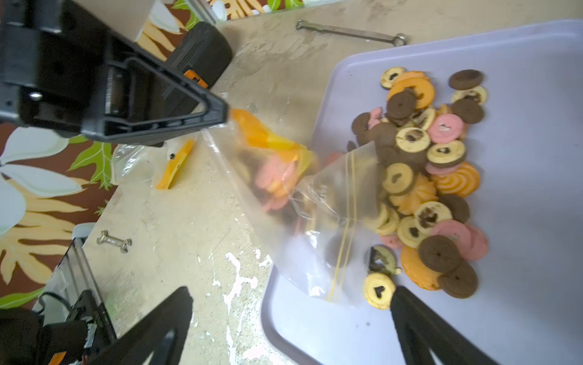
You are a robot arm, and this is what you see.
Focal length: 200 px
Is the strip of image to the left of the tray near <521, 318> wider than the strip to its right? yes
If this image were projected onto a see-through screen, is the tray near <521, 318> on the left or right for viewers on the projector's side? right
